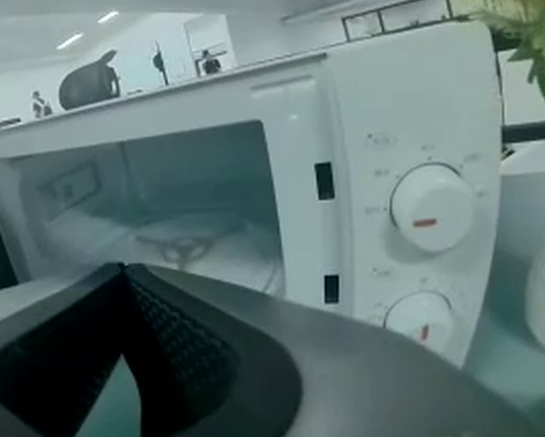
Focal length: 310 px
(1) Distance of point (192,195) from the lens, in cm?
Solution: 51.5 cm
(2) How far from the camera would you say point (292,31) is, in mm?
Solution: 5045 mm
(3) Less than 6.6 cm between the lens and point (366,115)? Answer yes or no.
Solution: No
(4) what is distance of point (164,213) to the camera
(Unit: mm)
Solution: 517 mm
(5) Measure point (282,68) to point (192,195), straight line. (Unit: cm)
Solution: 37.6 cm
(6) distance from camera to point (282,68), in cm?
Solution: 16.8 cm
